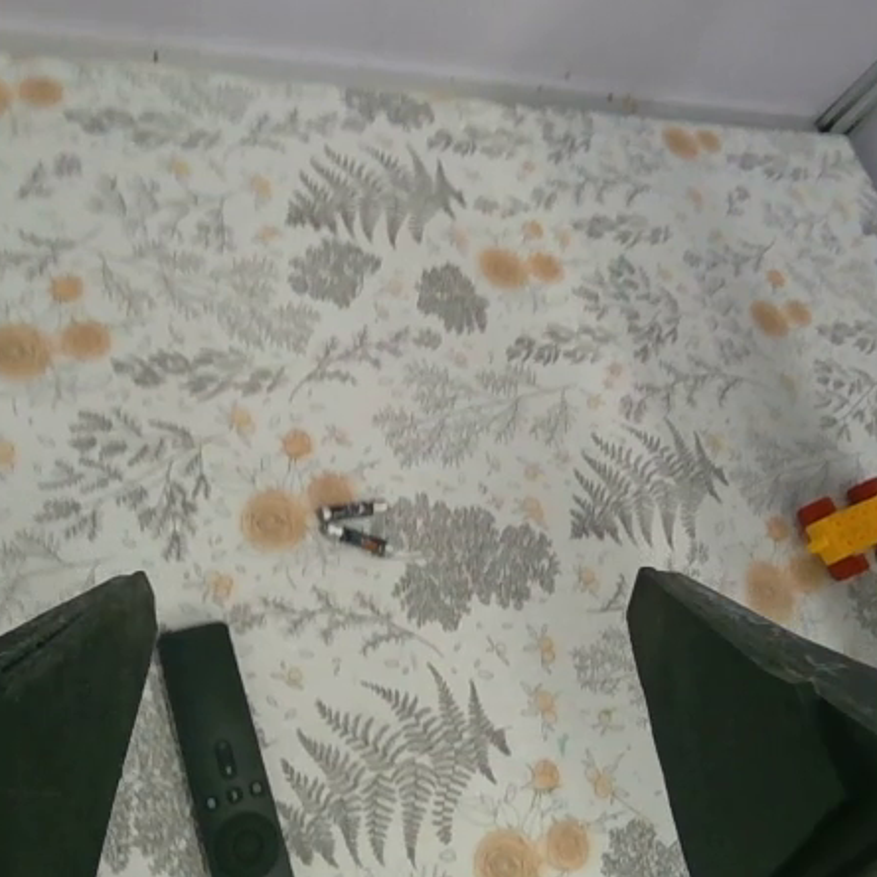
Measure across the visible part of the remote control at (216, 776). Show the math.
Physical span ≈ 3.7 cm
Opposite edges: (189, 783), (262, 765)
Span in pixels = √((262 - 189)² + (783 - 765)²) = 75 px
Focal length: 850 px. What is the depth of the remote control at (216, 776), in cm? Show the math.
Distance = focal length × physical span / span in pixels = 850 × 3.7 / 75 = 41.9 cm
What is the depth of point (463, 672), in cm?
51.2
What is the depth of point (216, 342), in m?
0.548
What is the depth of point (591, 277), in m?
0.694
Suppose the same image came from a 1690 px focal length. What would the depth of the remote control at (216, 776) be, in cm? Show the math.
Distance = focal length × physical span / span in pixels = 1690 × 3.7 / 75 = 83.4 cm
